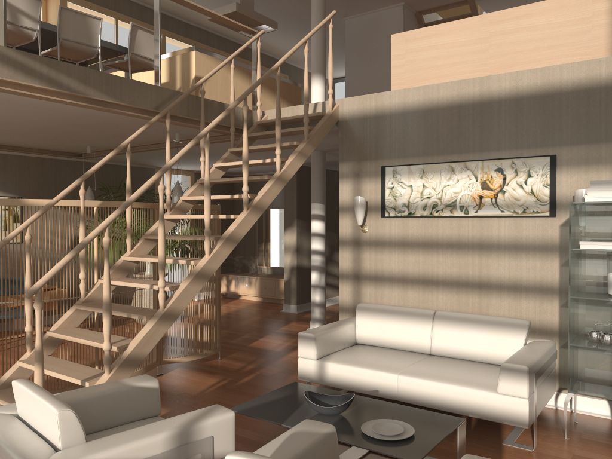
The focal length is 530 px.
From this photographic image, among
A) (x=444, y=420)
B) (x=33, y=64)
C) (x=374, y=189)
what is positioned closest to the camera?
(x=444, y=420)

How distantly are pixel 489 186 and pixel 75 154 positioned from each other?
6.02 m

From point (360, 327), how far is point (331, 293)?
4.70 meters

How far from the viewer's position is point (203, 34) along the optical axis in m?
9.96

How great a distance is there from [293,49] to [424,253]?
2.17m

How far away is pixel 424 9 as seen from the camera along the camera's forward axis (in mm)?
9079

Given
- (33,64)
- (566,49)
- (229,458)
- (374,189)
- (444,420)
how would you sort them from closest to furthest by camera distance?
1. (229,458)
2. (444,420)
3. (33,64)
4. (566,49)
5. (374,189)

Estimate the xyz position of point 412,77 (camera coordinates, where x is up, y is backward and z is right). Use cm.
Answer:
(146, -508, 102)

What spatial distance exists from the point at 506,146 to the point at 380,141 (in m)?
1.17

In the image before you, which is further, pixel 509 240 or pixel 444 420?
pixel 509 240

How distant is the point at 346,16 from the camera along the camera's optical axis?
30.8 ft

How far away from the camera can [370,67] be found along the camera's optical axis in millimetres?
9209

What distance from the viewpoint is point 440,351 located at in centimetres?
422

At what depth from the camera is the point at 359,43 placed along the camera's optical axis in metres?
9.33

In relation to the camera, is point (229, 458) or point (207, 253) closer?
point (229, 458)

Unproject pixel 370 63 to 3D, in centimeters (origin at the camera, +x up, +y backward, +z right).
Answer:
(288, -921, 112)

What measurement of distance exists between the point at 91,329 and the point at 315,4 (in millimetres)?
5298

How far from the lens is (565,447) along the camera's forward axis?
3.45m

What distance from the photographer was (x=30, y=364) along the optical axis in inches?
141

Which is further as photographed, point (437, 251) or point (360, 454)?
point (437, 251)

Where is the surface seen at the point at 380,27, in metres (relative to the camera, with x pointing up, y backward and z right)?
(3.47, -9.08, 1.28)

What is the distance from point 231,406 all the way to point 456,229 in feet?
7.92

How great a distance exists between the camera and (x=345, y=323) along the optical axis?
465 cm
